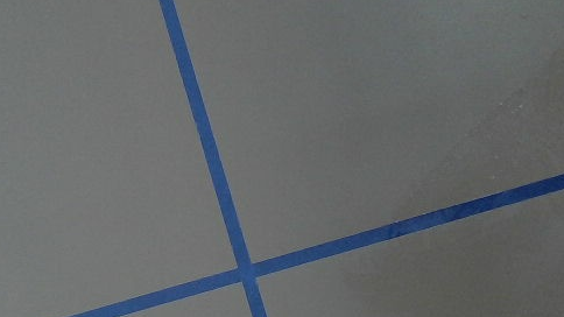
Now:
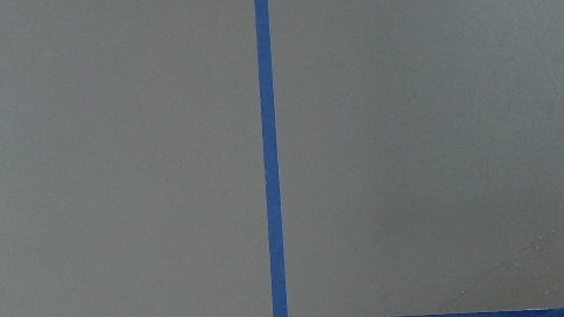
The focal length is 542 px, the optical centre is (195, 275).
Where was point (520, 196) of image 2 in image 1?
[449, 88]
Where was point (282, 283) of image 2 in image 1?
[238, 229]
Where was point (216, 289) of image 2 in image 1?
[176, 250]
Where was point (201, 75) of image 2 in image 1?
[111, 43]
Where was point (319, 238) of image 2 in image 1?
[264, 176]
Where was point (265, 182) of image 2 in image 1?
[198, 134]
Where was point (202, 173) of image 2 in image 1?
[135, 140]
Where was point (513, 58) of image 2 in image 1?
out of view
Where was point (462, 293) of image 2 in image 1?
[412, 196]
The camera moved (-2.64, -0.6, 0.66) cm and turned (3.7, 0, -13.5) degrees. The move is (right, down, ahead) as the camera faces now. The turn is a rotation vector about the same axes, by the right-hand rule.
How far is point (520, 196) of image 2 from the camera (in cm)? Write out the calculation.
Same point in image 1: (449, 88)
Lens distortion: small
Without the rotation = (449, 88) rotated by (-3.7, 0, 13.5) degrees = (477, 189)
Parallax in x = 477 − 520 = -43 px
Pixels from centre = 477 − 195 = 282 px
Depth = (focal length × move right − pixels from centre × move ahead) / parallax = (542 × (-2.64) − 282 × 0.66) / (-43) = (-1430.88 − 186.12) / (-43) = -1617 / (-43) = 37.6 cm
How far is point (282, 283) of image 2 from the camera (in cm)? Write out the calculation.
Same point in image 1: (238, 229)
Lens distortion: small
Without the rotation = (238, 229) rotated by (-3.7, 0, 13.5) degrees = (243, 275)
Parallax in x = 243 − 282 = -39 px
Pixels from centre = 243 − 195 = 48 px
Depth = (focal length × move right − pixels from centre × move ahead) / parallax = (542 × (-2.64) − 48 × 0.66) / (-39) = (-1430.88 − 31.68) / (-39) = -1462.56 / (-39) = 37.5 cm
